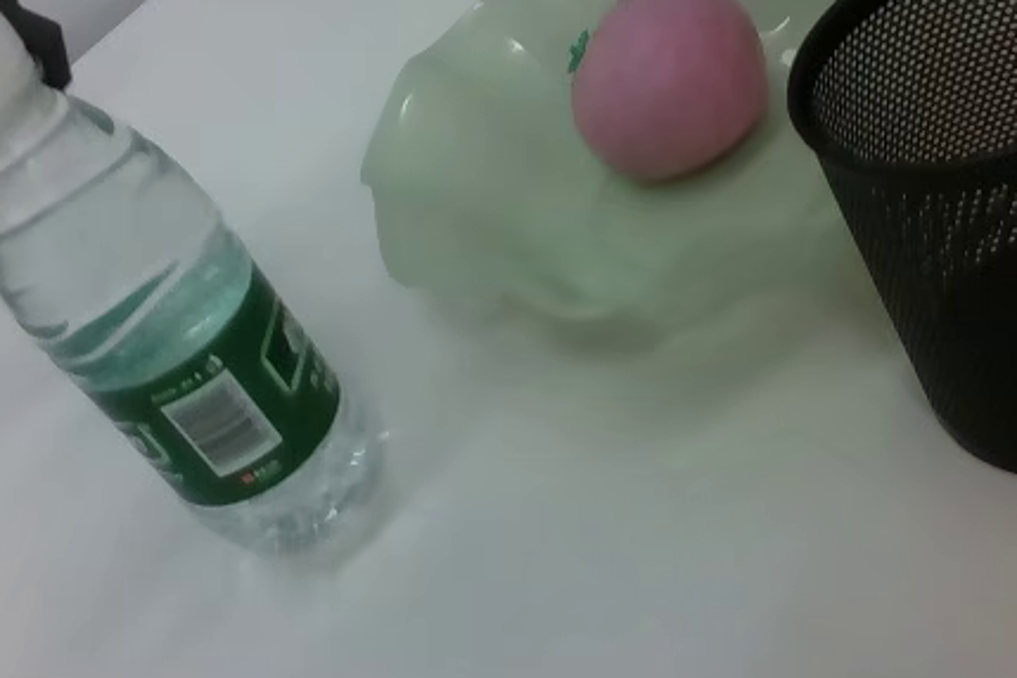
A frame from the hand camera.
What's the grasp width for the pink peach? I'd put it at 0.066m.
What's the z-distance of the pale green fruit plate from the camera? It's roughly 0.487m from the lens.
